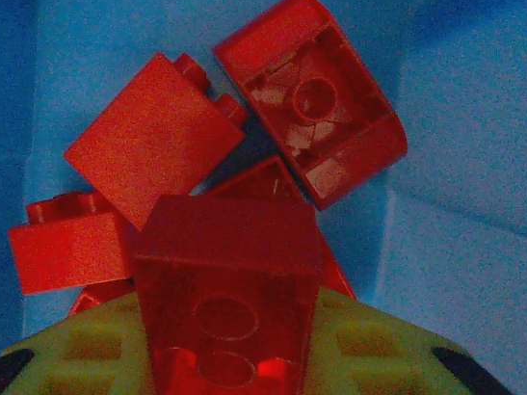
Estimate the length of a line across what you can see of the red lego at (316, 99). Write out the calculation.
Real span ≈ 5.7 cm
Edge pixels: (260, 15), (369, 177)
Apparent span = √((369 − 260)² + (177 − 15)²) = 195 px
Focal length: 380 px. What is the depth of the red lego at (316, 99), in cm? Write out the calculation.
Distance from the camera = focal length × real span ÷ apparent span = 380 × 5.7 ÷ 195 = 11.1 cm
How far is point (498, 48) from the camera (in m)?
0.09
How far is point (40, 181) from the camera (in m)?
0.13
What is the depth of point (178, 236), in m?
0.07
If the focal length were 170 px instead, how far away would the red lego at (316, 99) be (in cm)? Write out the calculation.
Distance from the camera = focal length × real span ÷ apparent span = 170 × 5.7 ÷ 195 = 5.0 cm
